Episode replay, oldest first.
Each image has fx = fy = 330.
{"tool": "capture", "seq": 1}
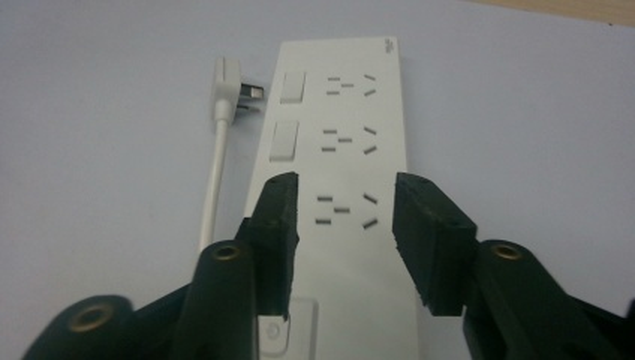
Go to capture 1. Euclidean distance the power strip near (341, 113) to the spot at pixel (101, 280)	6.7 inches
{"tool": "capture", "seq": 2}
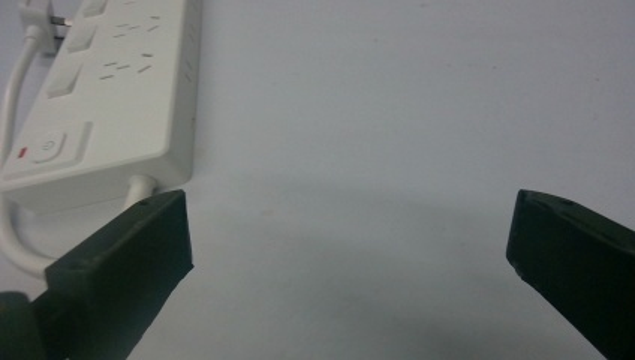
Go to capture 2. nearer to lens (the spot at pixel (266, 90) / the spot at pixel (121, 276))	the spot at pixel (121, 276)
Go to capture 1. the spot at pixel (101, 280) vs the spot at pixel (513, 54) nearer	the spot at pixel (101, 280)
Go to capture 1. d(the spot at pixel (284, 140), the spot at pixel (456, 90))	5.1 inches
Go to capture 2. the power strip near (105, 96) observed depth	7.2 inches
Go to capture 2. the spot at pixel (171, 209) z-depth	3.2 inches
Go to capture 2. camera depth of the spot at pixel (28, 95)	9.4 inches
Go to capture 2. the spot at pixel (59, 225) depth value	6.7 inches
